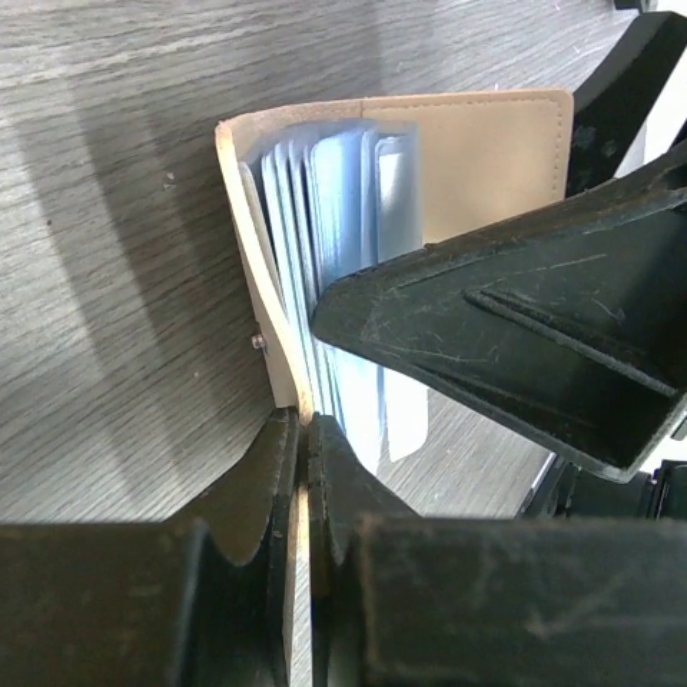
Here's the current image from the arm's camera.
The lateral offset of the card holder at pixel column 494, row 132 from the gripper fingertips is 5.4 cm right.
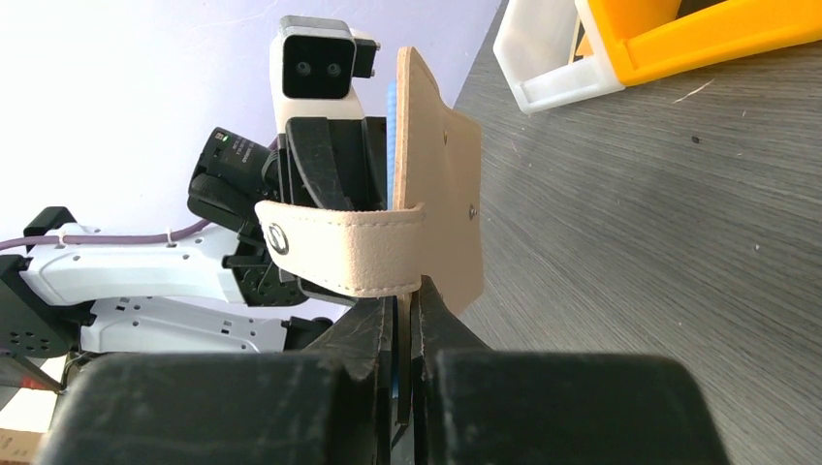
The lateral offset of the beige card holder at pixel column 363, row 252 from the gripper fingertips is 0.9 cm left.
